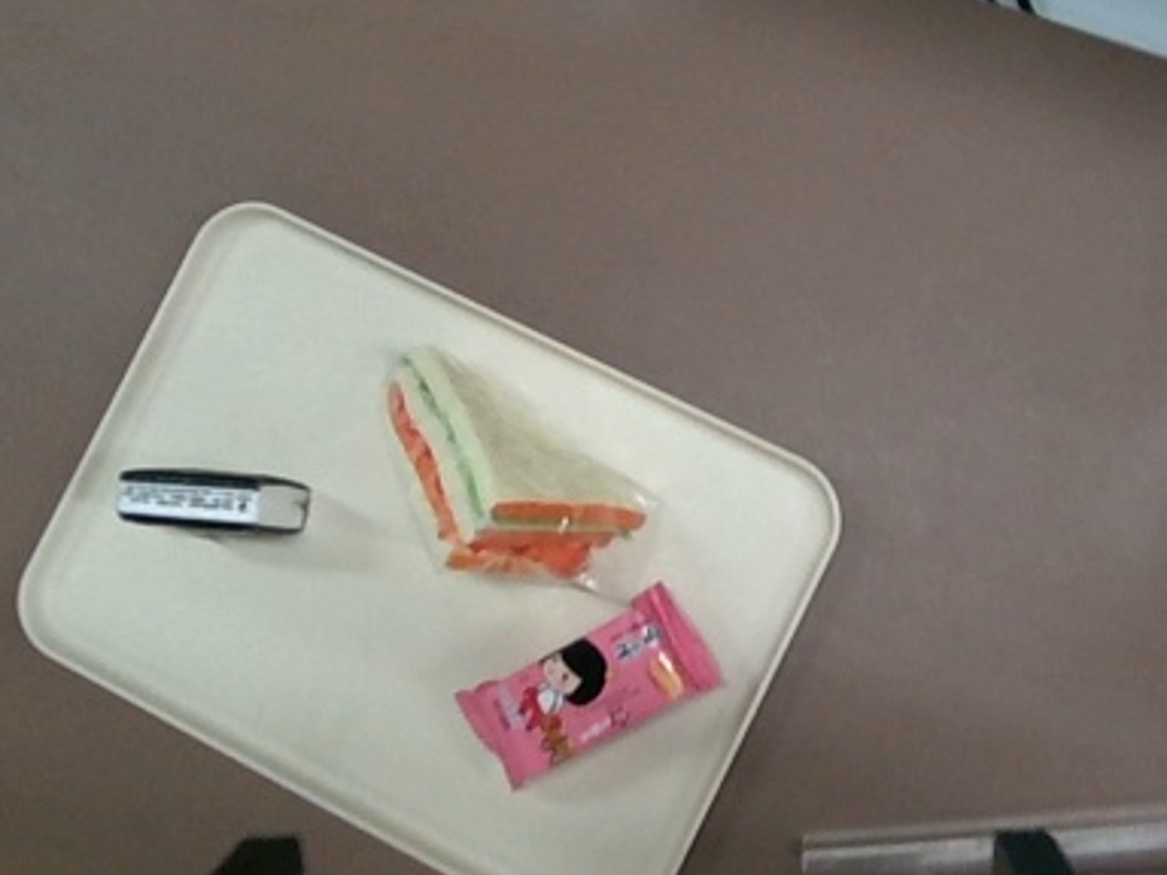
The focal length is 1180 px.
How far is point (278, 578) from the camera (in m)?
0.620
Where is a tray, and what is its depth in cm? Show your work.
Pixel: (205, 381)
Edge pixels: (107, 412), (746, 731)
Size in the image = √((746 - 107)² + (731 - 412)²) = 714 px
Real size ≈ 38.6 cm
Distance = focal length × real size / size in the image = 1180 × 38.6 / 714 = 63.8 cm
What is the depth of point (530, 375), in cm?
61.8
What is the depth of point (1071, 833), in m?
0.573
